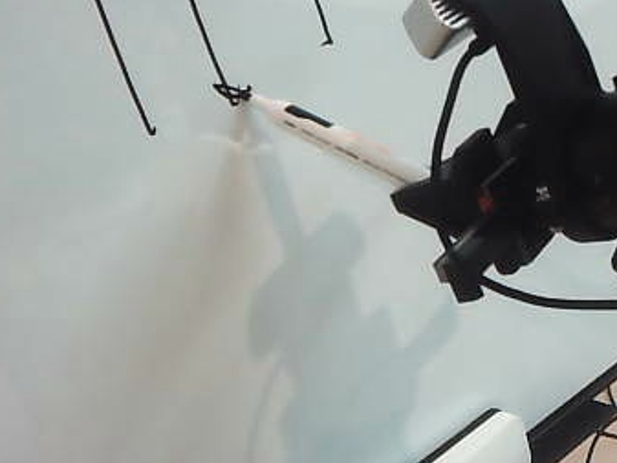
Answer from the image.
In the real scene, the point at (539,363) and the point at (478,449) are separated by 9.2 cm, point to point.
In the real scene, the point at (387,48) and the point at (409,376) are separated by 23.0 cm, point to point.
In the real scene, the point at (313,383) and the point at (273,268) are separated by 8.9 cm, point to point.
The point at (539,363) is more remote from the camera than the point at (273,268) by 14.5 cm.
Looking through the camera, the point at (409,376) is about 58.3 cm away.
